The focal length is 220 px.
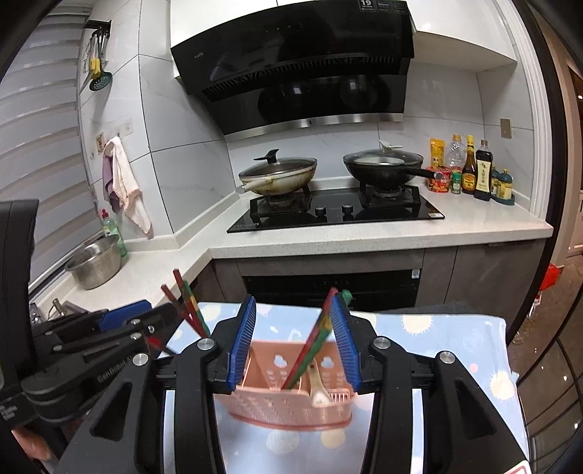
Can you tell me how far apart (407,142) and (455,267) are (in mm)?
687

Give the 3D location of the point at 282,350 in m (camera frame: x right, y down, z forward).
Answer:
(-0.012, 0.122, 0.242)

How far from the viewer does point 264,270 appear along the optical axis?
0.718 meters

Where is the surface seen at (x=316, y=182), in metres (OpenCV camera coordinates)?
(0.120, -0.320, 1.115)

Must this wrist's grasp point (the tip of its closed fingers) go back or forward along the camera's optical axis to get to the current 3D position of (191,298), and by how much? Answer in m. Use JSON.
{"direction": "forward", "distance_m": 0.113}

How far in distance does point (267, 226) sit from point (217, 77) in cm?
63.5

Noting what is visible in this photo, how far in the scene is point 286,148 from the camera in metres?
1.077

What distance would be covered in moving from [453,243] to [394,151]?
0.410 m

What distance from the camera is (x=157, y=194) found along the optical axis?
65.7cm

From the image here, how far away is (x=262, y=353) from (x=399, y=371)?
8.62 inches

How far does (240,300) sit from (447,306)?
686 millimetres

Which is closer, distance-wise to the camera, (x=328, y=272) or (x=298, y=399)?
(x=298, y=399)

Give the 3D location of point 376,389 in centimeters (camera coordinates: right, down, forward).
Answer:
(2.9, 5.1, 6.4)

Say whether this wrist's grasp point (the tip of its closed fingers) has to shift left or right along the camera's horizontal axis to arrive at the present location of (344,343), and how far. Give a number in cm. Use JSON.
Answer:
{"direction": "right", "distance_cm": 2.1}

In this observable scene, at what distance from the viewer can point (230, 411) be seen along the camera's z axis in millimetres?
256

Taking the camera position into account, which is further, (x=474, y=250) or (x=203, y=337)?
(x=474, y=250)

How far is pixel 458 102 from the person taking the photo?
75.9 cm

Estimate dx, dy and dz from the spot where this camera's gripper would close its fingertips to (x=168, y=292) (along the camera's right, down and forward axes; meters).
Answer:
(-0.143, 0.018, 0.098)

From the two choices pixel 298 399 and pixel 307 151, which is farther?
pixel 307 151

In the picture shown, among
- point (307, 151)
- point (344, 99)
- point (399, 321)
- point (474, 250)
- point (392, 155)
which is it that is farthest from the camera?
point (307, 151)

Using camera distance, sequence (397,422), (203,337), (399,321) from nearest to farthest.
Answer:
(397,422) → (203,337) → (399,321)

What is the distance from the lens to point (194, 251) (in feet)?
2.298

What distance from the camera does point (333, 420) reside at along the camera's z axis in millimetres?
226

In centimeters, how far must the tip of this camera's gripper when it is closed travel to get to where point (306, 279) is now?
59.0

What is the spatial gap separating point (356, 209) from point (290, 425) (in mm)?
695

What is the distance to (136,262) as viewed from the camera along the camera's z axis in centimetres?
69.3

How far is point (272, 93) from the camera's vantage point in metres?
0.824
